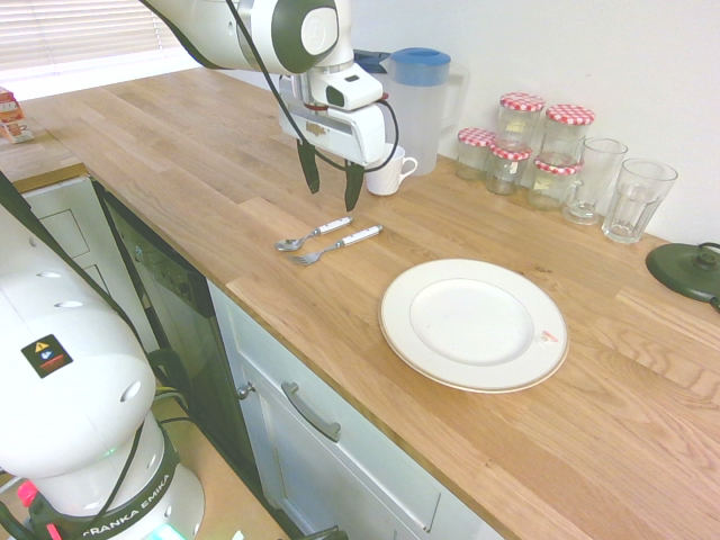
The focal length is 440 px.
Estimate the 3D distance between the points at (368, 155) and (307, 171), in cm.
16.5
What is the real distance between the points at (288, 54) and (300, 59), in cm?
1.5
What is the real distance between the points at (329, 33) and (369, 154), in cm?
15.9
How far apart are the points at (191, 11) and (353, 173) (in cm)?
28.5
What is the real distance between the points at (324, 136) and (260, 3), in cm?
21.1
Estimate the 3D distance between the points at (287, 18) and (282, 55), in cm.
3.6
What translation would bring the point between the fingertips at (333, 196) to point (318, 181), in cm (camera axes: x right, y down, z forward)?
-2.6, -2.8, 1.8
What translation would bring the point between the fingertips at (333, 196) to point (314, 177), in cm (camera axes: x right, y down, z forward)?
-3.2, -3.3, 0.6
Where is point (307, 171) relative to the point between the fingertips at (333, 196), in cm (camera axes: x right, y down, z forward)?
-4.3, -4.1, -0.2
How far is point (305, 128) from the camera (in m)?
0.672
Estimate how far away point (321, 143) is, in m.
0.662
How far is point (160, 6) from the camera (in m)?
0.454
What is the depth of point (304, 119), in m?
0.663
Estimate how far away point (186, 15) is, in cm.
47.8
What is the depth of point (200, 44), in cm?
50.7
